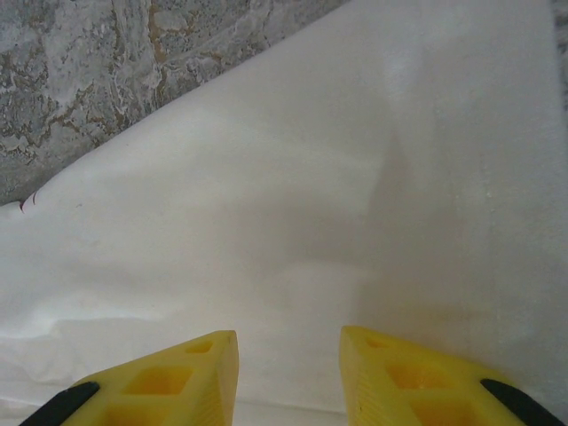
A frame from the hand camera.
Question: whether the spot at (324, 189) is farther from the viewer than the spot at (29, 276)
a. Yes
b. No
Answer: b

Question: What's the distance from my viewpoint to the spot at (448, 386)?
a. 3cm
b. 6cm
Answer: b

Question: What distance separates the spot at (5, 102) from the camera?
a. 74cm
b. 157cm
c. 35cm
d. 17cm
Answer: d

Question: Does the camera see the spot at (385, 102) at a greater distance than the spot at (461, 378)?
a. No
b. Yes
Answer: b

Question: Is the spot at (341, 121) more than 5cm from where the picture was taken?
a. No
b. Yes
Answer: b

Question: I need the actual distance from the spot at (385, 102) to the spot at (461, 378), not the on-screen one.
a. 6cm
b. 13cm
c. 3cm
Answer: a

